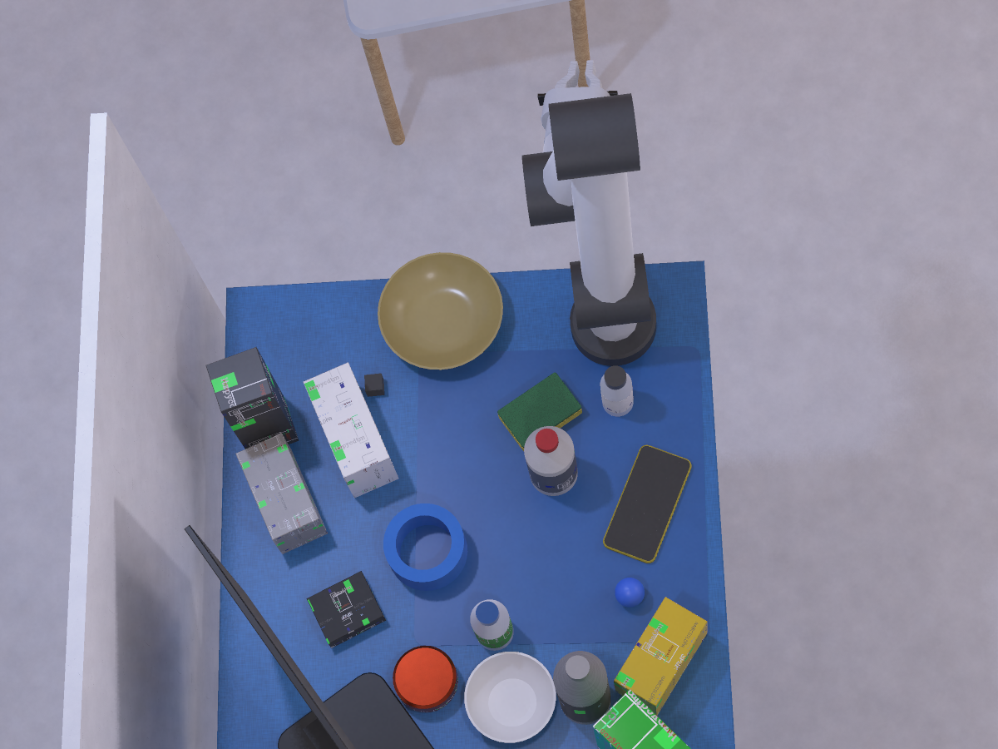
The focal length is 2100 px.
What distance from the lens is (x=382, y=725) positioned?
2796mm

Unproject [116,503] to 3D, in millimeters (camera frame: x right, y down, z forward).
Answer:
(-453, 152, 2488)

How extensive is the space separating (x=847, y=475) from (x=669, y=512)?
1.063 meters

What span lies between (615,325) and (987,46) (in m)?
1.586

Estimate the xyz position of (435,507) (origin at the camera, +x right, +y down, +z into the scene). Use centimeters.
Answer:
(-8.6, 18.0, 285.1)

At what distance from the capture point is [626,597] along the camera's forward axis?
110.15 inches

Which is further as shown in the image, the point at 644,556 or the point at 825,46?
the point at 825,46

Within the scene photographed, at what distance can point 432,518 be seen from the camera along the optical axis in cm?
285.4

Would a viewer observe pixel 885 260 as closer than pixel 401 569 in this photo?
No

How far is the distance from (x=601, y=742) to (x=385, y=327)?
690 millimetres

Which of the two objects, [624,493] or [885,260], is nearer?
[624,493]

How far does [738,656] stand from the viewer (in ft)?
12.300

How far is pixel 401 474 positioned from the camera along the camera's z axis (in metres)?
2.923

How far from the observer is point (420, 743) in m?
2.783

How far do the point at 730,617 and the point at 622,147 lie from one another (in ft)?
4.915

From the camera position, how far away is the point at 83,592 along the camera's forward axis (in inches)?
92.10

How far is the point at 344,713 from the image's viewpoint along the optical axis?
9.205 ft
